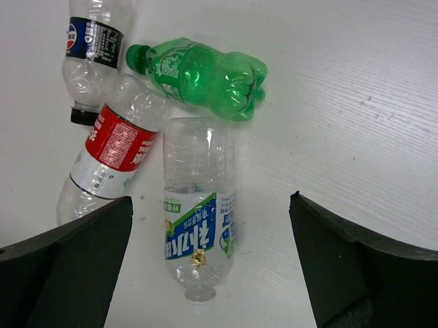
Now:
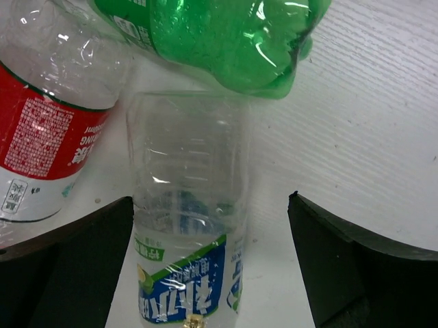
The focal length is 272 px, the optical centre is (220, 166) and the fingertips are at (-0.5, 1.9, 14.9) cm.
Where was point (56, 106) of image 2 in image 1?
[130, 126]
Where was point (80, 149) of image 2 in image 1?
[138, 154]
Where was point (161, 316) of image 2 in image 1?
[178, 252]
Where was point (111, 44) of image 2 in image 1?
[160, 97]
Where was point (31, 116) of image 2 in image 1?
[117, 132]
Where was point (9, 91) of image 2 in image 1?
[109, 119]
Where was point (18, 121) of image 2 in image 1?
[110, 135]
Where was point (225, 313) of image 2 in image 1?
[218, 253]
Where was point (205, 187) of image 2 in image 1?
[204, 165]
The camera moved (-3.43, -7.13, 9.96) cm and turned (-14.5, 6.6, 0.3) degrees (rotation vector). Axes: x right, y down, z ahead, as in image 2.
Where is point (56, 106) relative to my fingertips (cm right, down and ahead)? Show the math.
In image 1: (130, 126)
Lens distortion: small
Corrected for the turn = (130, 126) rotated by (14.5, -6.6, -0.3) degrees = (85, 48)
Disparity in y = 48 - 106 = -58 px
Pixels from centre = 48 - 166 = -118 px
Depth = (focal length * move down - pixels from centre * move ahead) / disparity = (272 * (-7.13) - (-118) * 9.96) / (-58) = (-1939.36 - (-1175.28)) / (-58) = -764.08 / (-58) = 13.2 cm
Right of the camera = (x - centre x) * depth / focal length = (56 - 220) * 13.2 / 272 = -8.0 cm
Down from the camera = (y - centre y) * depth / focal length = (106 - 166) * 13.2 / 272 = -2.9 cm
From the fingertips = (right, down, depth) - fingertips = (-8.0, -2.9, 13.2) - (-0.5, 1.9, 14.9) = (-7.5, -4.8, -1.7) cm
Is that point where the fingertips would close? no
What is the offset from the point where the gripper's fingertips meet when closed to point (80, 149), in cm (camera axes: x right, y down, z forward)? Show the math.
In image 1: (138, 154)
Lens distortion: small
Corrected for the turn = (138, 154) rotated by (14.5, -6.6, -0.3) degrees = (97, 81)
Disparity in y = 81 - 149 = -68 px
Pixels from centre = 81 - 166 = -85 px
Depth = (focal length * move down - pixels from centre * move ahead) / disparity = (272 * (-7.13) - (-85) * 9.96) / (-68) = (-1939.36 - (-846.6)) / (-68) = -1092.76 / (-68) = 16.1 cm
Right of the camera = (x - centre x) * depth / focal length = (80 - 220) * 16.1 / 272 = -8.3 cm
Down from the camera = (y - centre y) * depth / focal length = (149 - 166) * 16.1 / 272 = -1.0 cm
From the fingertips = (right, down, depth) - fingertips = (-8.3, -1.0, 16.1) - (-0.5, 1.9, 14.9) = (-7.8, -2.9, 1.2) cm
Is that point where the fingertips would close? no
